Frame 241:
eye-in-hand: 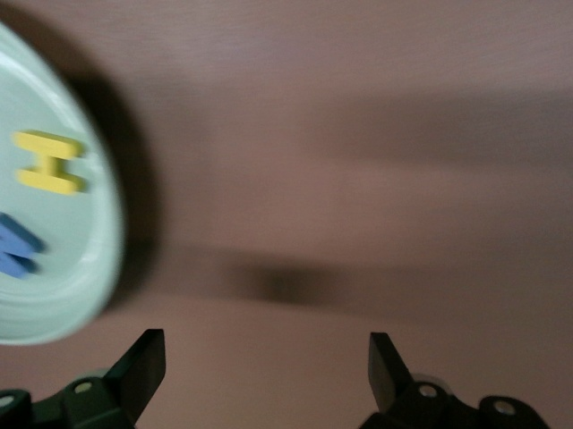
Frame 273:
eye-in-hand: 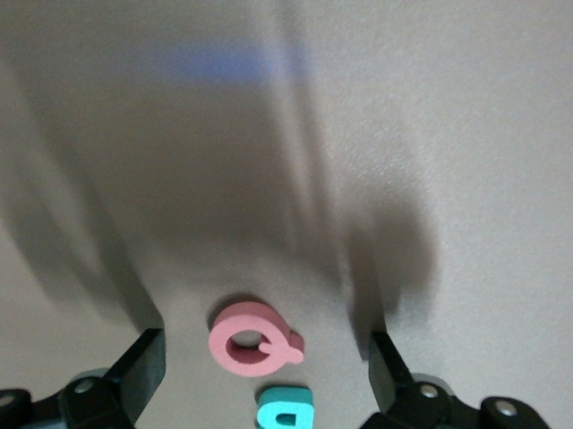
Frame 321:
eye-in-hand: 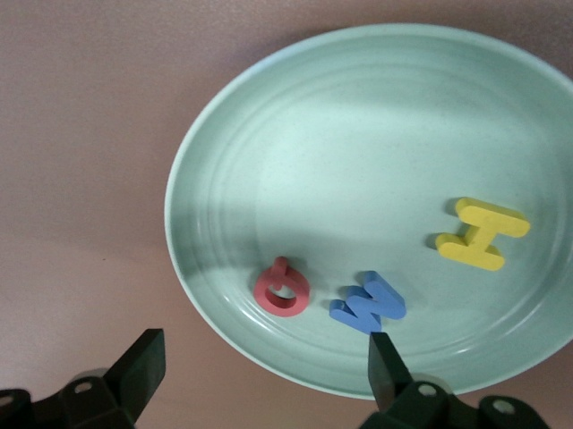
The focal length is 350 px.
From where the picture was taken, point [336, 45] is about 12.2 cm away.
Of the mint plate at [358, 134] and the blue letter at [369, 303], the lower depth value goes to the mint plate.
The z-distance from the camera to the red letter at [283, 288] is 20.6 cm.
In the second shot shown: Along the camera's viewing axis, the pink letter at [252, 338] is 14.4 cm out.
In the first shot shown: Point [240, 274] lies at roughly 20.2 cm from the camera.
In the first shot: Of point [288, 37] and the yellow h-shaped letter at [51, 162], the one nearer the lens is point [288, 37].
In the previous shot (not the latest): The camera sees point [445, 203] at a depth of 11.8 cm.
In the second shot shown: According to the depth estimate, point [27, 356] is 15.6 cm from the camera.
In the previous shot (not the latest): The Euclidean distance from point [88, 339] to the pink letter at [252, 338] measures 7.3 cm.
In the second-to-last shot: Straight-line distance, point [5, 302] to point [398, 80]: 17.4 cm.
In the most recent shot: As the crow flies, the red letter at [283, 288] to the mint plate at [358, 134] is 10.0 cm.
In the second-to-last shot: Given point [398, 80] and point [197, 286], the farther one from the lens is point [197, 286].
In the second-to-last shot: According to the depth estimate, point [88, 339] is 15.0 cm from the camera.
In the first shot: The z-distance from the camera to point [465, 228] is 17.4 cm.
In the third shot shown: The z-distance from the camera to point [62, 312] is 26.6 cm.
